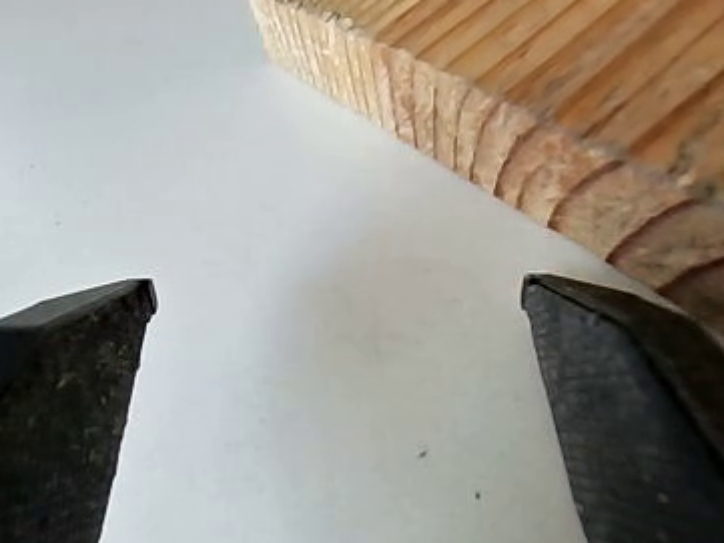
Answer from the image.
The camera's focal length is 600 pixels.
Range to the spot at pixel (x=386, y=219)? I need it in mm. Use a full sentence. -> The depth of the spot at pixel (x=386, y=219) is 129 mm.
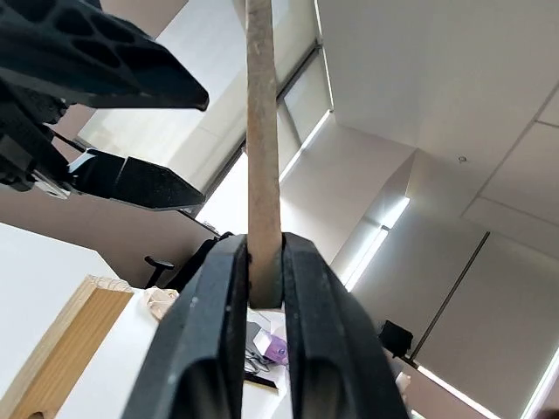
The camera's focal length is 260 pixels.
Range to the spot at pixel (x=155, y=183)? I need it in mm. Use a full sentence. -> The depth of the spot at pixel (x=155, y=183) is 175 mm.
